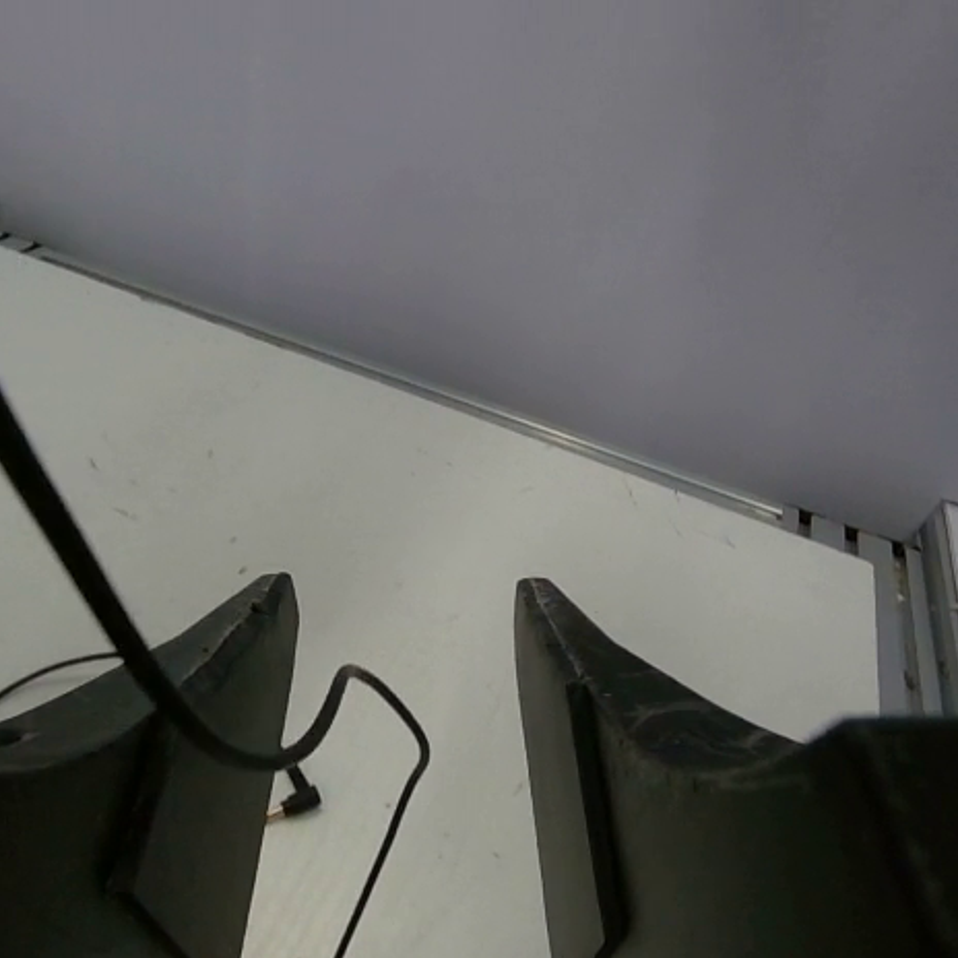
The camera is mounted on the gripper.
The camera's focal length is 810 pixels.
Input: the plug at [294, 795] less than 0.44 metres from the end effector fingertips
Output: Yep
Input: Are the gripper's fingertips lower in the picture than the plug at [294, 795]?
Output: Nope
